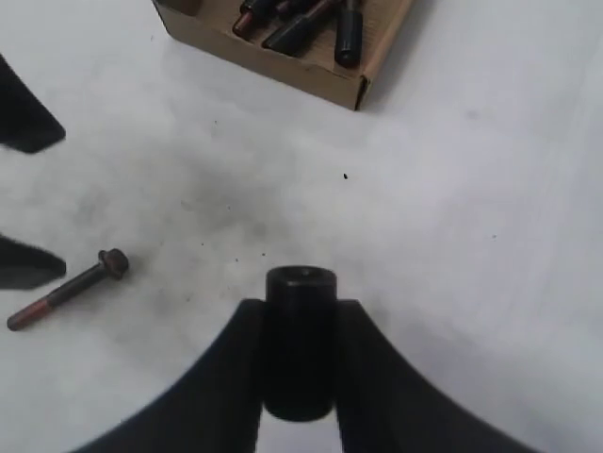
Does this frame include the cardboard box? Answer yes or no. Yes.
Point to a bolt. (67, 288)
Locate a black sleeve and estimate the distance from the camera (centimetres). (299, 377), 10.7 centimetres
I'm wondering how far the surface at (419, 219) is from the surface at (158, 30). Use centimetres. Roughly 22.9 centimetres in a straight line.
